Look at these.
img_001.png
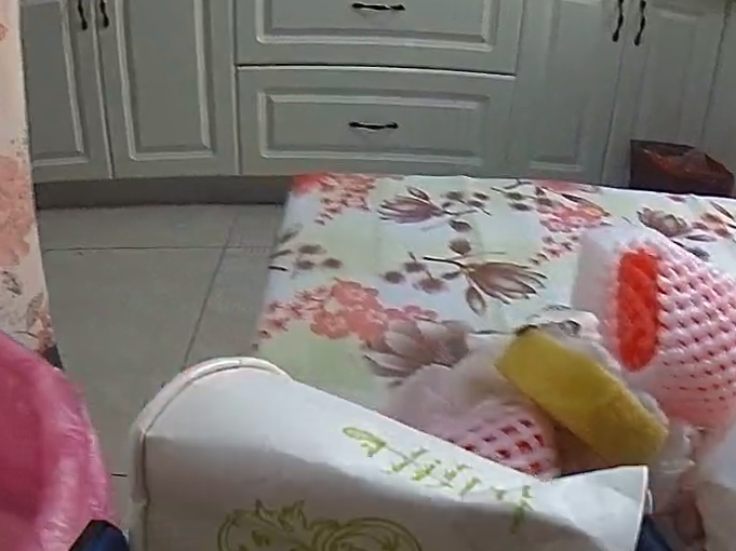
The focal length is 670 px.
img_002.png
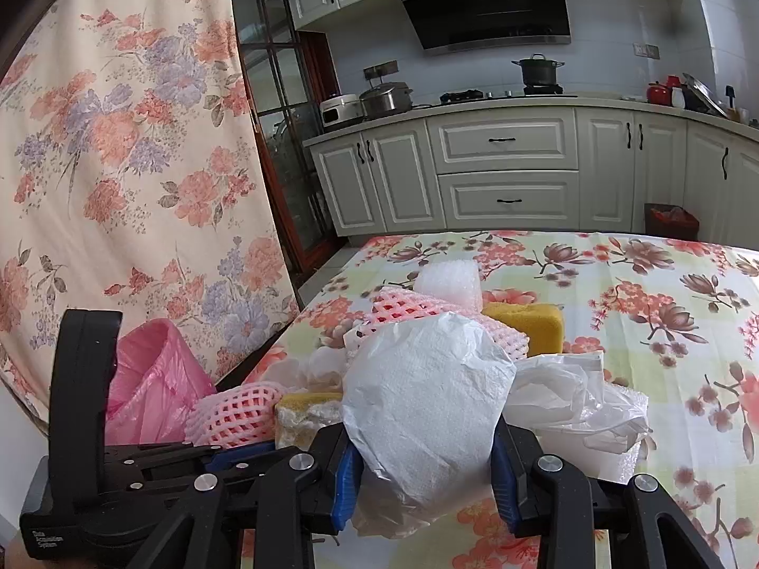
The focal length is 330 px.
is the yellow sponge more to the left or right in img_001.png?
right
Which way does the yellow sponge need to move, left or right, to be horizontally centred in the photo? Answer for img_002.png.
left
